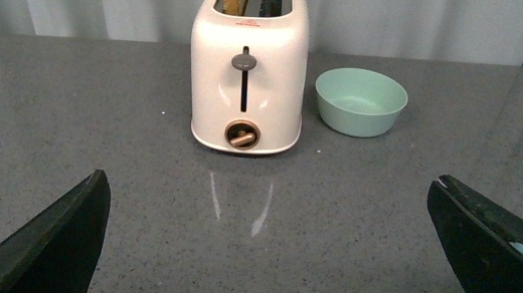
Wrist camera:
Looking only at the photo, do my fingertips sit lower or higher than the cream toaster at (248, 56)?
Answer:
lower
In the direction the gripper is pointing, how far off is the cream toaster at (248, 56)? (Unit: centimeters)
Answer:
28
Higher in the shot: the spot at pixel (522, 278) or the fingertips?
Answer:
the fingertips
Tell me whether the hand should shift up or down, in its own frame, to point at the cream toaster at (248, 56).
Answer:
down
